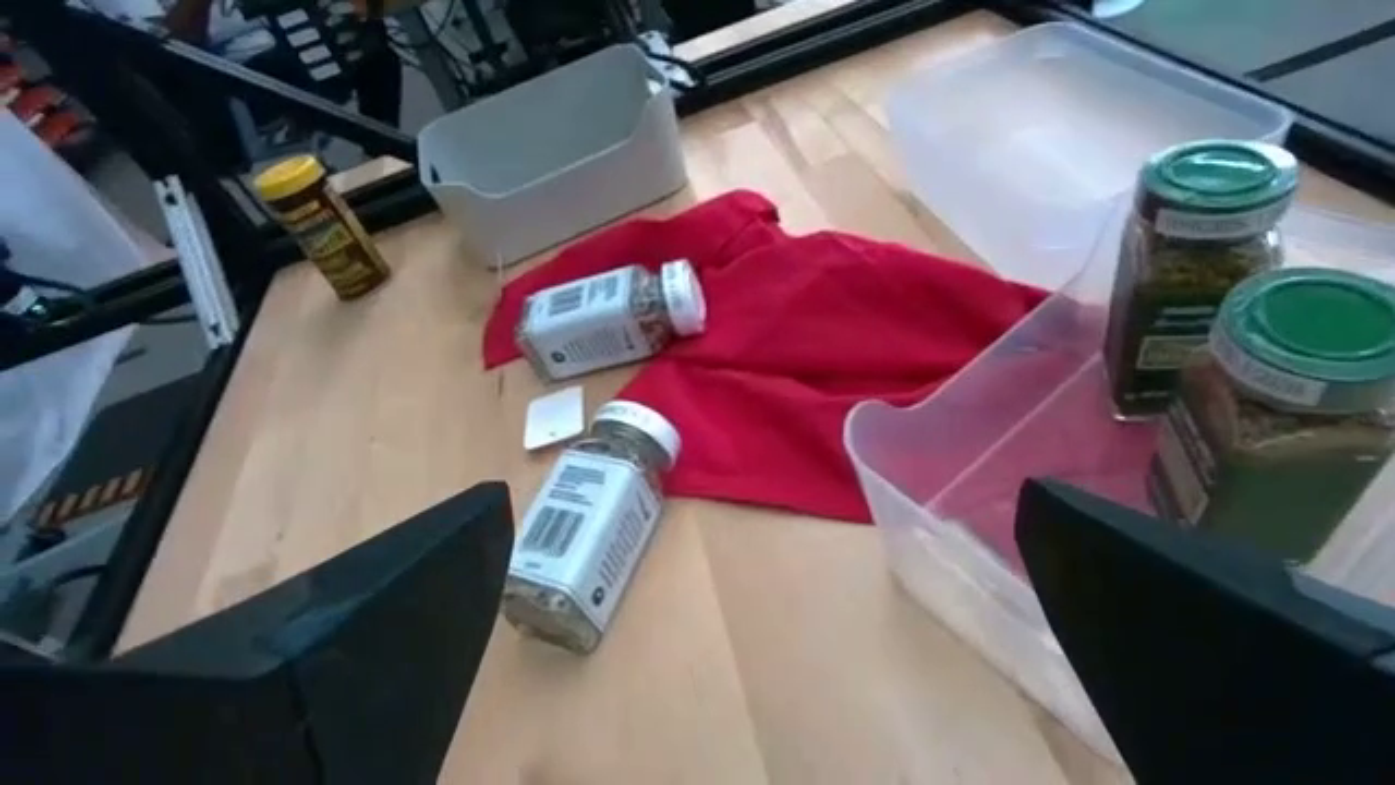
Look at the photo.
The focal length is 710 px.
A person stands across from the camera looking straight at it. To that person, is the white label located at [593, 513] on the right or left side of the green-capped jar located at [1276, 437]? Answer: Right.
Horizontally in the camera view, the space between the green cap located at [1304, 319] and the white label located at [593, 513] lies on which side of the white label located at [593, 513], left or right? Answer: Right.
If a fog effect that thickens with distance were added to this image, which of the green-capped jar located at [1276, 437] or the white label located at [593, 513] would stay more clearly visible? Answer: The green-capped jar.
If this photo were turned upside down, would the white cap located at [681, 284] show up to the right or left of the green cap located at [1304, 319]? Answer: Right.
Does the white label located at [593, 513] miss out on being the less distant of it and the green-capped jar located at [1276, 437] from the lens? Answer: Yes.
Would a rightward swipe starting at the white cap located at [681, 284], as seen by the camera, head toward the green-capped jar located at [1276, 437]? Answer: Yes.
